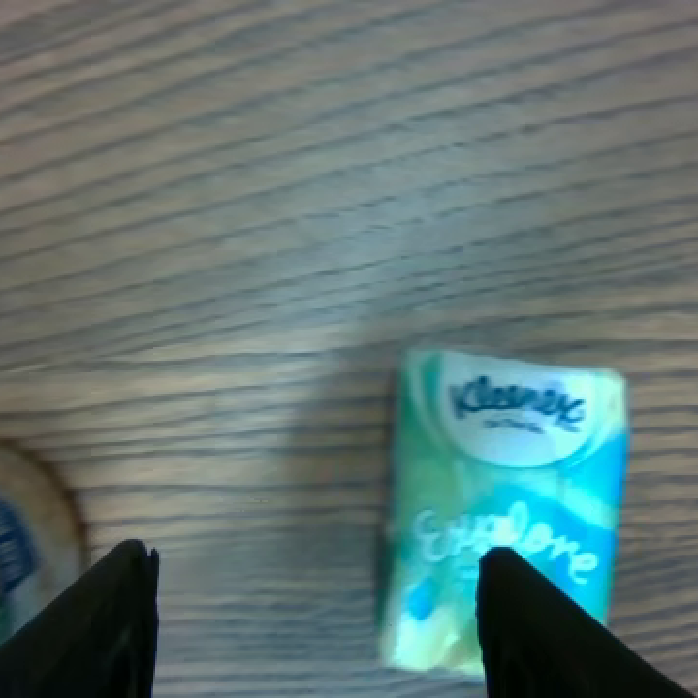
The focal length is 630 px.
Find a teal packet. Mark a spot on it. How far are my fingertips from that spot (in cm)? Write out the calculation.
Where the fingertips would meet: pixel (332, 577), depth ≈ 9.5 cm
Teal packet: pixel (508, 425), depth ≈ 14.0 cm
Forward = object depth - fingertip depth = 14.0 - 9.5 = 4.5 cm
Right of the fingertips ≈ 3.9 cm
Down from the fingertips ≈ -1.7 cm
Total distance = √(forward² + right² + down²) = √(4.5² + 3.9² + (-1.7)²) = 6.2 cm
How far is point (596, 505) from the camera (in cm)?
13.8
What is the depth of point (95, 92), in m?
0.179
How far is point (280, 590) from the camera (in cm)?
17.3
